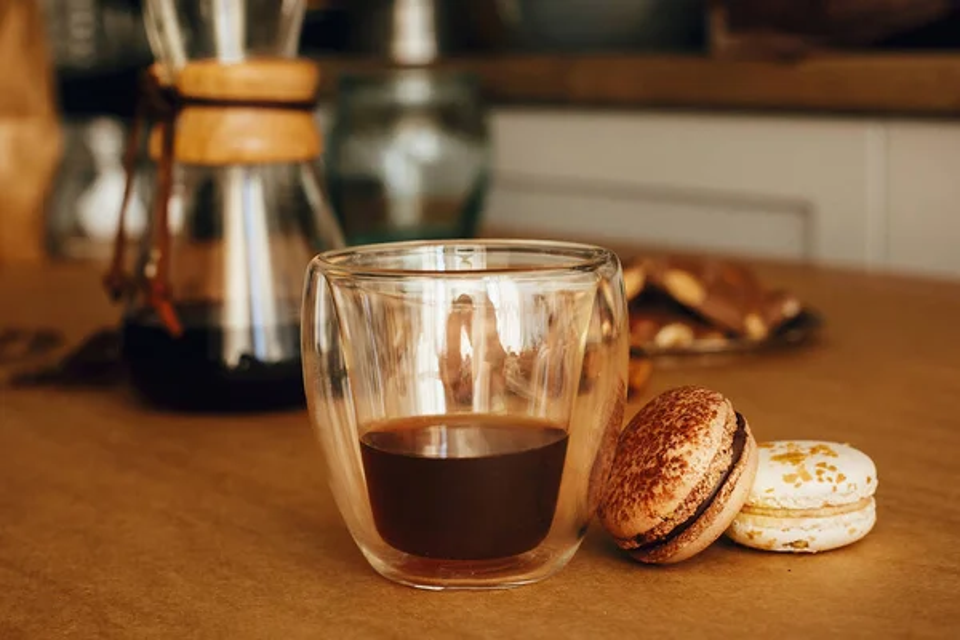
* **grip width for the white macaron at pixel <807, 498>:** 0.045 metres.
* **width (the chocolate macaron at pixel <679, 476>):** 0.051 metres.
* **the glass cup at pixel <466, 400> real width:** 0.087 metres.
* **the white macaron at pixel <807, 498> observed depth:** 0.597 metres.
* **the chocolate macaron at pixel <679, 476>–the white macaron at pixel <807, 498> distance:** 0.042 metres.
